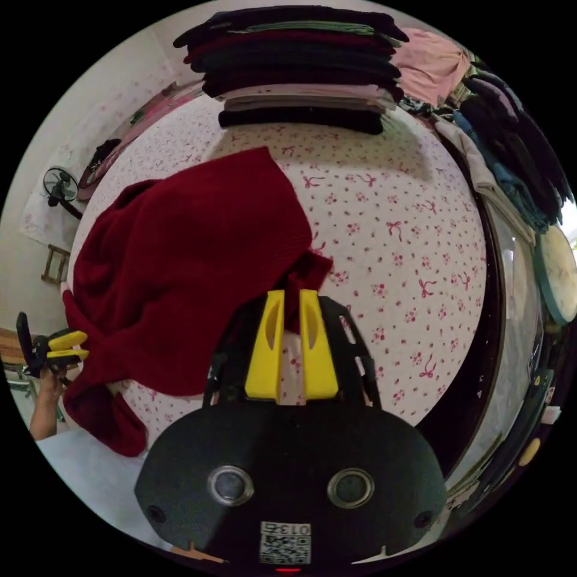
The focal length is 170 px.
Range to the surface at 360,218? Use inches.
8.2

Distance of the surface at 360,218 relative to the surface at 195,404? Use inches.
13.6

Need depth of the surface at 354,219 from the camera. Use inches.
8.2

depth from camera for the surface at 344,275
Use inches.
7.8

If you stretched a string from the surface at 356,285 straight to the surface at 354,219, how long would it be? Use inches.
3.7

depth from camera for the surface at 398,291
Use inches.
7.4

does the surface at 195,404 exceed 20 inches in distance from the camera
No

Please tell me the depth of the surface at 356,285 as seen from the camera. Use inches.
7.7

